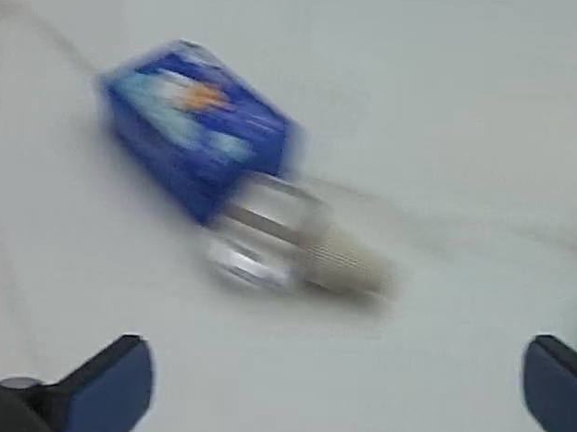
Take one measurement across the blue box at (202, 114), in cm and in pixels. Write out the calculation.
Real size ≈ 6.2 cm
Edges: (147, 168), (239, 79)
Apparent size = √((239 − 147)² + (168 − 79)²) = 128 px
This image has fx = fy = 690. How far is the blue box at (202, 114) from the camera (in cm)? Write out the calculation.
Distance = focal length × real size / apparent size = 690 × 6.2 / 128 = 33.4 cm
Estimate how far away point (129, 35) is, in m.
0.392
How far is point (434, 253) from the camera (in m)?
0.320
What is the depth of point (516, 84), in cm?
41.3
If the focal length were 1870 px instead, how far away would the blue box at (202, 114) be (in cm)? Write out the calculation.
Distance = focal length × real size / apparent size = 1870 × 6.2 / 128 = 90.6 cm
